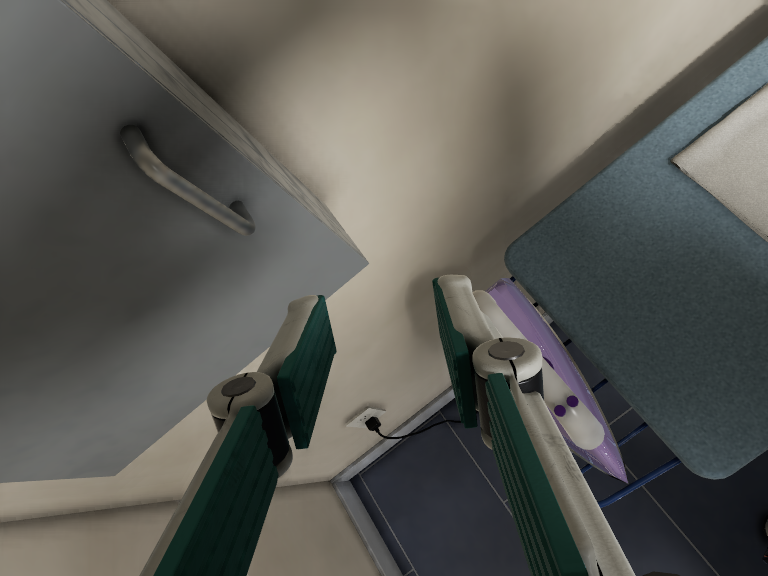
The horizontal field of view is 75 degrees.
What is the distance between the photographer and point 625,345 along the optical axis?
2.052ft

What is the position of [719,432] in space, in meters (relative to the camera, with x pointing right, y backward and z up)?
(0.379, -0.565, -0.163)

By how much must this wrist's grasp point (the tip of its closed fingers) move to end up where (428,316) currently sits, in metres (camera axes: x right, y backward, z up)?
(0.086, -0.788, -0.038)

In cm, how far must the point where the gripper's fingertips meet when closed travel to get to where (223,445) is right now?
7.4

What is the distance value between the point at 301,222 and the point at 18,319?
197 millimetres

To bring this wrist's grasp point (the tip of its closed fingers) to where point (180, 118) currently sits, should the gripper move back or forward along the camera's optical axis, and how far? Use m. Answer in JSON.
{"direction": "forward", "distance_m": 0.102}

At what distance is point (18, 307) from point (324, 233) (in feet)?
0.711

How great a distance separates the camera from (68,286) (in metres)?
0.317

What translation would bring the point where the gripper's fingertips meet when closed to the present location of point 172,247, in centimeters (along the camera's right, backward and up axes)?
(-14.3, -16.9, 4.5)

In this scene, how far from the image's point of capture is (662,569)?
1253 mm

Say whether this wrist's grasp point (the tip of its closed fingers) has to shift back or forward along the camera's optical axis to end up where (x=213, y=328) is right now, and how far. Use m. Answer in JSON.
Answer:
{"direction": "forward", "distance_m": 0.265}

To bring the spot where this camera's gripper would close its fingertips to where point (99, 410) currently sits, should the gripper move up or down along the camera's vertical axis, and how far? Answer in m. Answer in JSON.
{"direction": "down", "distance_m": 0.089}

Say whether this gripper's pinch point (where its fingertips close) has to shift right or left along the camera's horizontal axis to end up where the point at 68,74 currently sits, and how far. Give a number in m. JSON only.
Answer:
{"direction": "left", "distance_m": 0.143}

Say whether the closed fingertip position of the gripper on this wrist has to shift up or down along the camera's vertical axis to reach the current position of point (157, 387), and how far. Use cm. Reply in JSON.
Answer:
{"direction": "down", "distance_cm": 7.4}

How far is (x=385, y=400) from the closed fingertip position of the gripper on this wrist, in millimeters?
1077

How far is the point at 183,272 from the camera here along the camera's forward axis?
0.365m

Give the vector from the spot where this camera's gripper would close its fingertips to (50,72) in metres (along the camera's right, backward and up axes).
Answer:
(-0.148, -0.052, 0.113)

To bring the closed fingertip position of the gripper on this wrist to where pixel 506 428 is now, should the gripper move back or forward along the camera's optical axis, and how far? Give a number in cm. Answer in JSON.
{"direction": "back", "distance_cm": 7.2}

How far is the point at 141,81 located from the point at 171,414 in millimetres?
360

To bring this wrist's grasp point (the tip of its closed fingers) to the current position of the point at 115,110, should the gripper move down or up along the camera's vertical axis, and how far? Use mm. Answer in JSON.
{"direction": "up", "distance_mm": 106}
